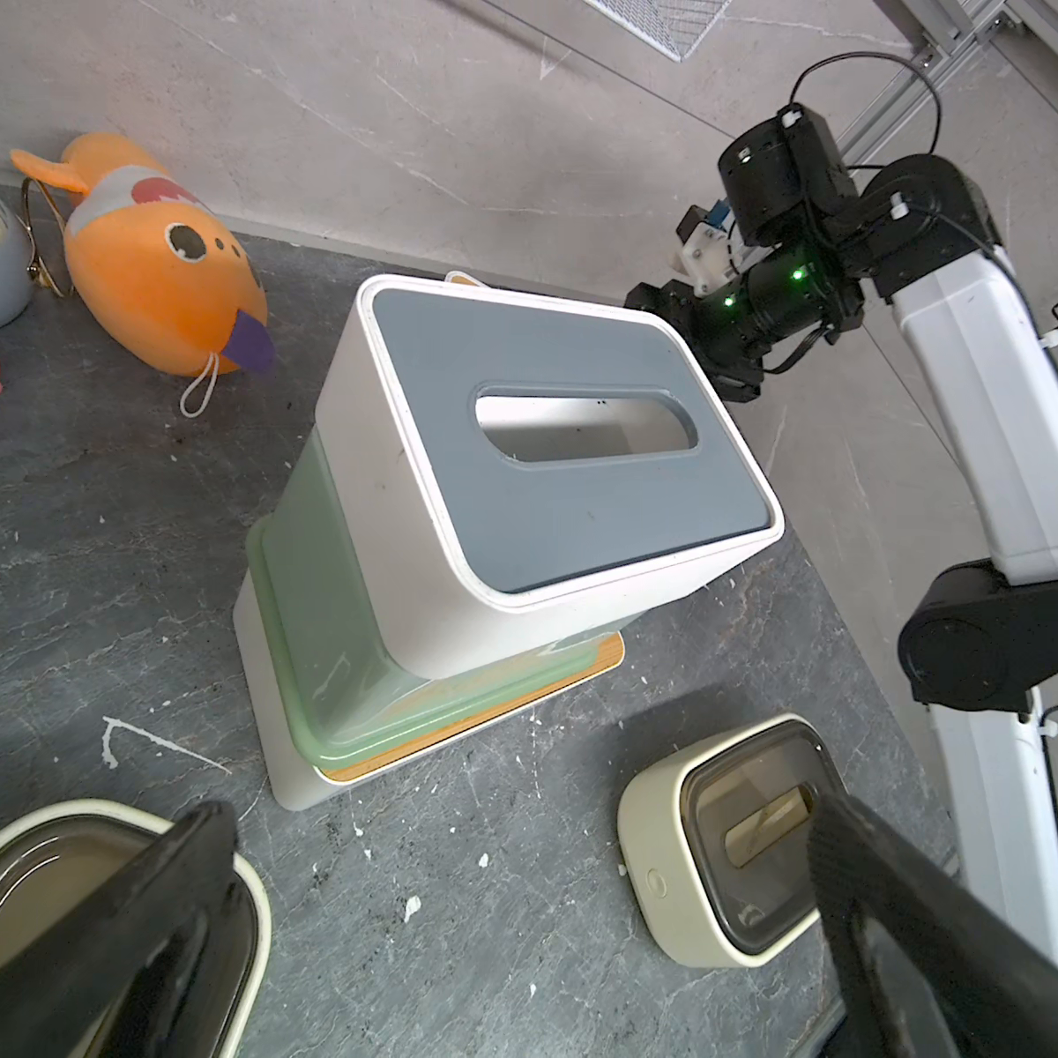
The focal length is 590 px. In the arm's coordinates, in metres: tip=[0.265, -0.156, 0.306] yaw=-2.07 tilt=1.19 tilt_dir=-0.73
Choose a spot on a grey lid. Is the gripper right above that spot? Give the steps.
Grey lid: pixel (550, 516)
Going straight down, the gripper lands at: (262, 939)
Gap right in the image ≈ 0.031 m
Gap up in the image ≈ 0.099 m
Image right, in the arm's axes = (cos(yaw), sin(yaw)) = (cos(-2.07), sin(-2.07)) = (-0.479, -0.878)
Image up, in the arm's axes = (-sin(yaw), cos(yaw)) = (0.878, -0.479)
Move = gap right × image right + gap up × image up = 0.031 × (-0.479, -0.878) + 0.099 × (0.878, -0.479) = (0.072, -0.075) m
New position = tip + move = (0.265, -0.156) + (0.072, -0.075) = (0.337, -0.231) m
Distance to move = √(0.072² + (-0.075)²) = 0.104 m
Lined up (within 0.02 m)? 0.104 ≥ 0.02, so no
